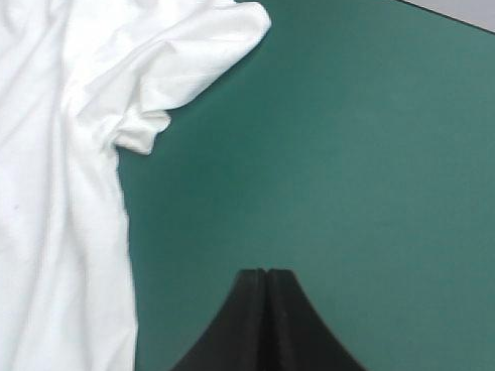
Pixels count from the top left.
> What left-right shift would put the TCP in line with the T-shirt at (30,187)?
Something like 6.6 inches left.
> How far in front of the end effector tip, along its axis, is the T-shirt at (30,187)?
Around 9.1 inches forward.
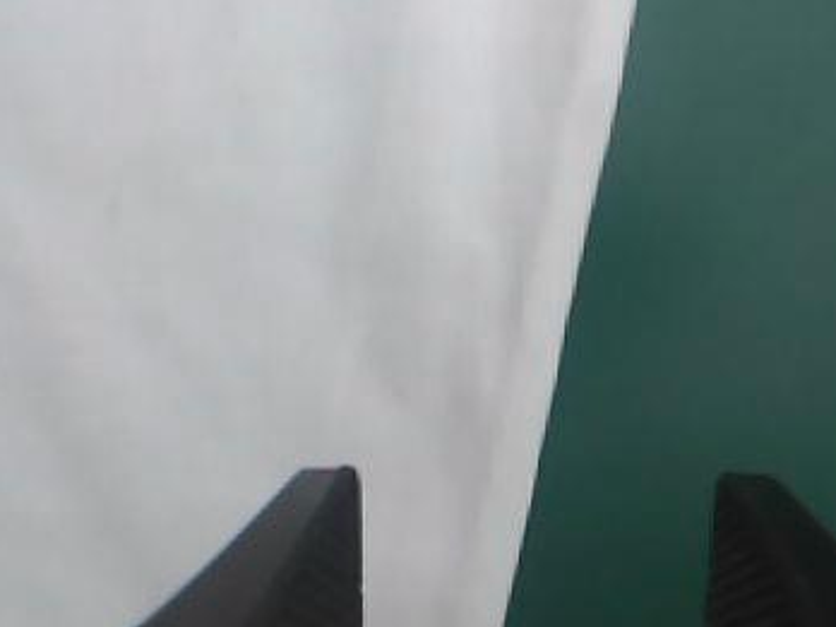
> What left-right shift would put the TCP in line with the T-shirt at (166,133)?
Something like 2.7 inches left.
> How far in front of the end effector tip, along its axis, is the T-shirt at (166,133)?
Around 4.6 inches forward.
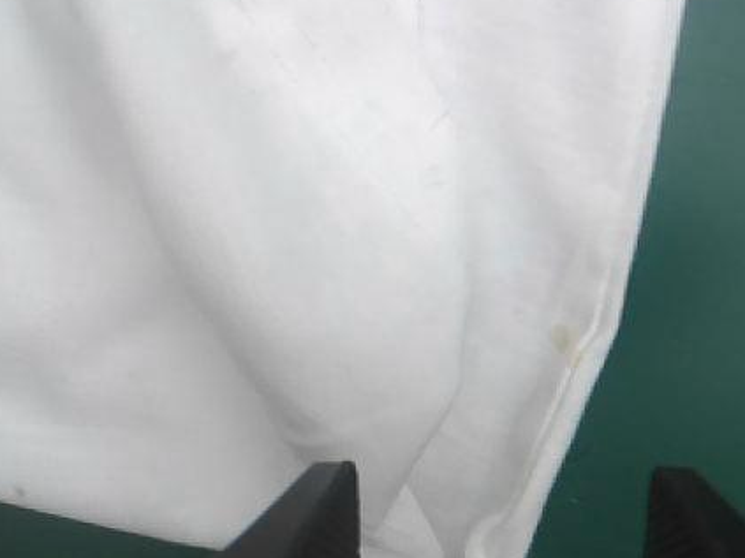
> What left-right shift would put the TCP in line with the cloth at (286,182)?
Something like 1.6 inches left.
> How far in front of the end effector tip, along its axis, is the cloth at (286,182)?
Around 2.2 inches forward.
